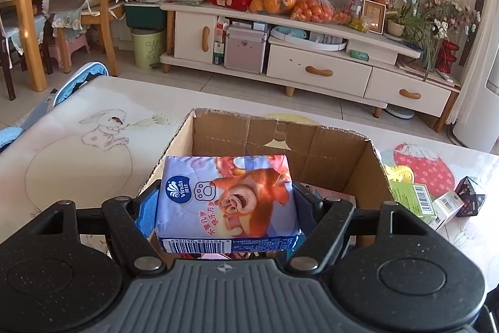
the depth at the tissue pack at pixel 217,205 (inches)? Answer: 4.9 in
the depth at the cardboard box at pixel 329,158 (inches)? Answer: 12.3 in
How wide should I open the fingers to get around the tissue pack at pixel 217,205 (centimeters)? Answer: 6.6 cm
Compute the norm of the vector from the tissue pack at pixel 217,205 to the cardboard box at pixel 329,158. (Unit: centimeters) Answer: 22.7 cm
